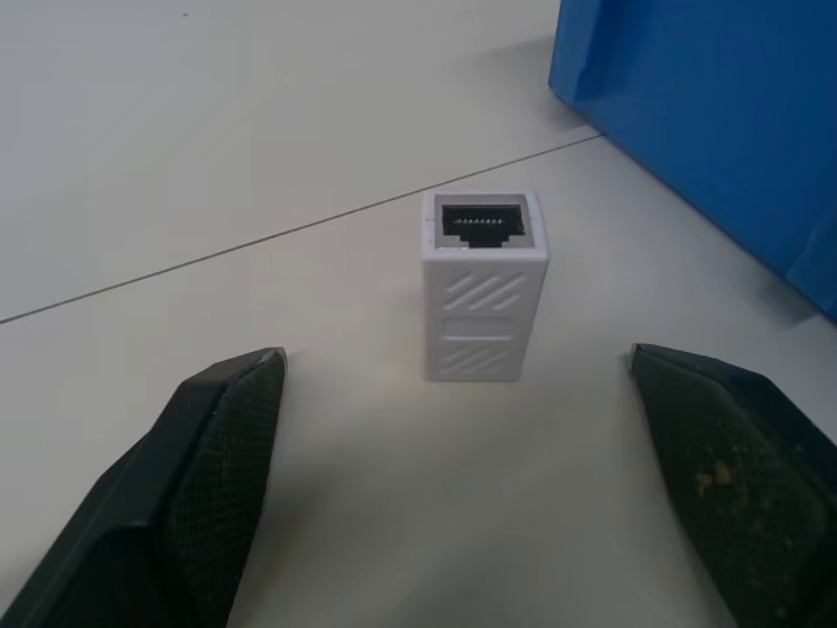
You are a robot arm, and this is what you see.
Operator: In the real world, how long is the white coupler at pixel (480, 283)? (in centimeters)
Robot: Roughly 3.7 centimeters.
Operator: Width of the white coupler at pixel (480, 283) please. (in centimeters)
Robot: Roughly 2.0 centimeters.
Operator: I want to know how far the white coupler at pixel (480, 283) is from the camera. (in centimeters)
Robot: Roughly 8.7 centimeters.
